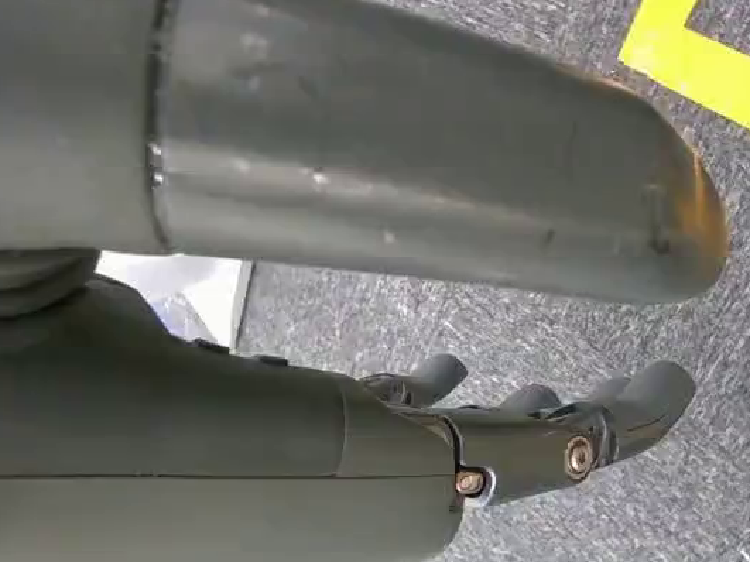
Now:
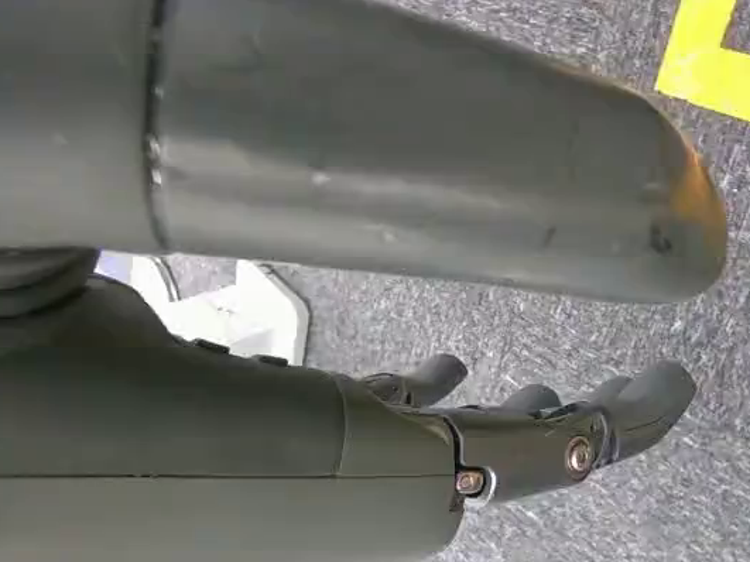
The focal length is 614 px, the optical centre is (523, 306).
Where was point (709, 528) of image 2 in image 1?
[617, 484]
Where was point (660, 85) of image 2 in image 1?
[623, 55]
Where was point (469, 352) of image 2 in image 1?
[413, 294]
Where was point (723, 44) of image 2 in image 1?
[688, 25]
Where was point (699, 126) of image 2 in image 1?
[655, 103]
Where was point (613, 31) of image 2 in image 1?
out of view
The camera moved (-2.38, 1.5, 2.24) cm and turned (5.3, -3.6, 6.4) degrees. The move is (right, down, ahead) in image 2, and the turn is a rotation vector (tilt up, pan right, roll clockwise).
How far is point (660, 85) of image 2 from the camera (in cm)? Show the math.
Match in image 1: (623, 55)
Lens distortion: small
Without the rotation = (623, 55) rotated by (-5.3, 3.6, -6.4) degrees = (634, 105)
Shift in x = 634 - 660 = -26 px
Pixels from centre = 634 - 523 = 111 px
Depth = (focal length · move right - pixels from centre · move ahead) / shift = (614 · (-2.38) - 111 · 2.24) / (-26) = (-1461.32 - 248.64) / (-26) = -1709.96 / (-26) = 65.8 cm
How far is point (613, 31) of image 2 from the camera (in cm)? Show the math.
Match in image 1: out of view, so can't triangulate
Estimated depth ≈ 68.3 cm
